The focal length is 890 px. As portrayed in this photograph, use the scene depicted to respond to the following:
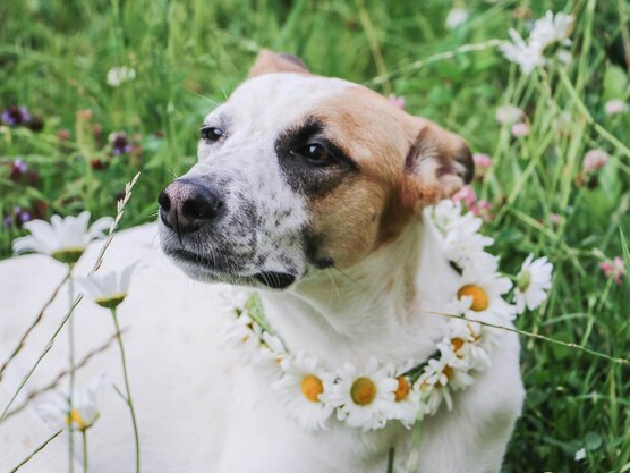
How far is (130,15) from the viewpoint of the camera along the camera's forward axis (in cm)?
401

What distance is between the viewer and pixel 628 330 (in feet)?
9.35

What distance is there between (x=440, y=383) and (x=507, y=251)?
1.09 metres

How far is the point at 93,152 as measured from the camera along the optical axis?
145 inches

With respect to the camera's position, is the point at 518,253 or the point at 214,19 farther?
the point at 214,19

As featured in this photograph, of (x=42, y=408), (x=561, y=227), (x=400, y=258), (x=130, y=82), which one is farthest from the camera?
(x=130, y=82)

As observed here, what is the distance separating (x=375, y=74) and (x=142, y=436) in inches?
116

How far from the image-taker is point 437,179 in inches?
101

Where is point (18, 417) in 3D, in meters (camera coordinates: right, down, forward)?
(-0.83, 0.51, 2.51)

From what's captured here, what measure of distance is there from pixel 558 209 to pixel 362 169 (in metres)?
1.33

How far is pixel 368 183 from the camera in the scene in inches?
94.7

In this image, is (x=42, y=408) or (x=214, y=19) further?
(x=214, y=19)

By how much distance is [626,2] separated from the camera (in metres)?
3.94

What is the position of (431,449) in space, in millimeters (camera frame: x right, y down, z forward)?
(327, 600, 2514)

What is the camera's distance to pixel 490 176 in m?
3.57

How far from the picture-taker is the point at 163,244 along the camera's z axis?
2.28 meters

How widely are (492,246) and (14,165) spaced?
1.90 m

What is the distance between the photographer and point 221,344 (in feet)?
8.90

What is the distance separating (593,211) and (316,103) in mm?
1597

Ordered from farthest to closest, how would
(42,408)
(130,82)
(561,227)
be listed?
(130,82)
(561,227)
(42,408)

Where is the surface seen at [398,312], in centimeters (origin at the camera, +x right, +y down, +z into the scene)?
(23, 21, 250)

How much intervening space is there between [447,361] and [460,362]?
0.04m
